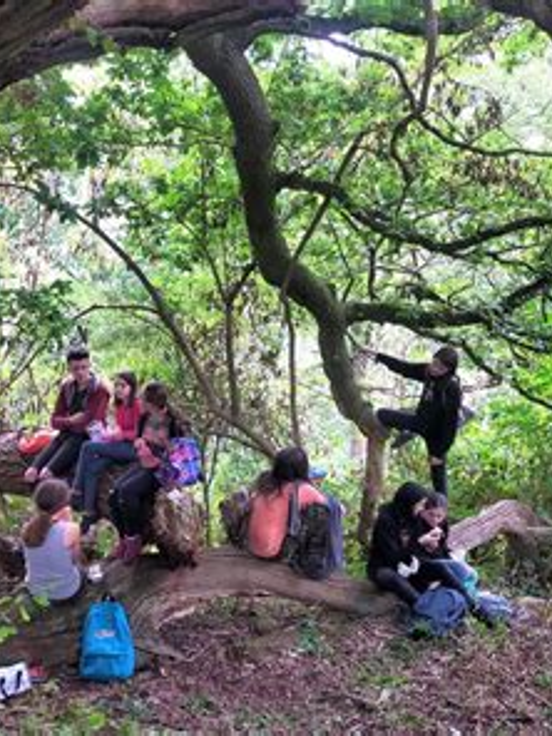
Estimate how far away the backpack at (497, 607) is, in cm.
726.8
